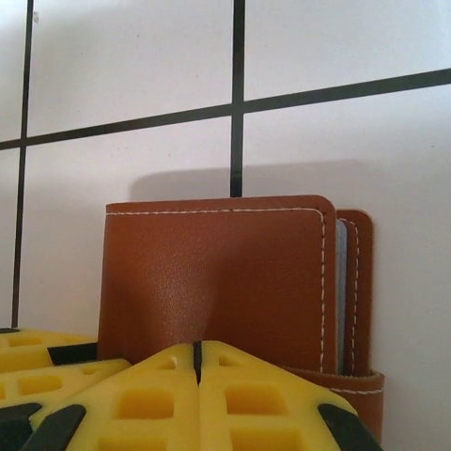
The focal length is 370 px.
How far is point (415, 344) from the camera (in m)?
0.085
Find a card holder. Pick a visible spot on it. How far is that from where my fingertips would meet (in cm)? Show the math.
Where the fingertips would meet: pixel (200, 366), depth ≈ 9.3 cm
Card holder: pixel (233, 272), depth ≈ 8.7 cm
Forward = object depth − fingertip depth = 8.7 − 9.3 = -0.6 cm
Right of the fingertips ≈ 0.8 cm
Down from the fingertips ≈ -2.4 cm
Distance = √(forward² + right² + down²) = √((-0.6)² + 0.8² + (-2.4)²) = 2.6 cm
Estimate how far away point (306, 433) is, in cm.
5.6
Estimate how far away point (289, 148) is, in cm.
10.0
